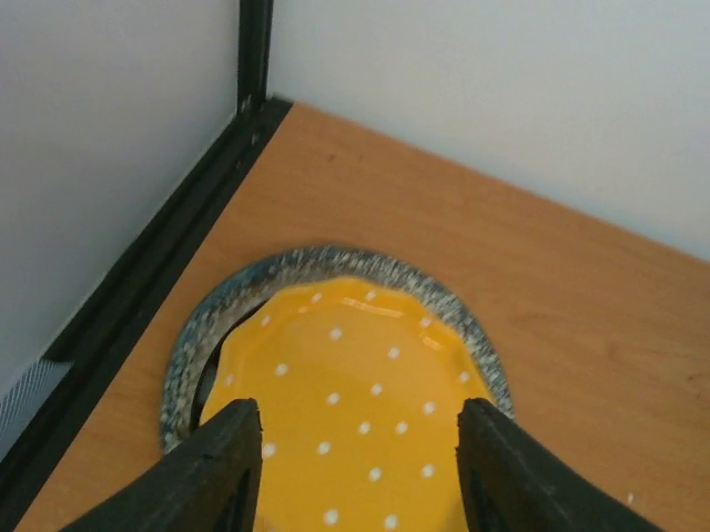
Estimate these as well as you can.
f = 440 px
- How far is the surface at column 590, row 277 to the surface at column 338, row 32 (centimetres)? Digits only.
= 40.3
- How far does the camera sit from the surface at column 285, row 315 (centimetres)? Digits only.
= 30.8
- What's the camera's distance to the surface at column 448, row 48 (centimetres)? Digits only.
= 46.8
- Is the surface at column 338, row 32 further away from the camera than the surface at column 114, row 120?
= yes
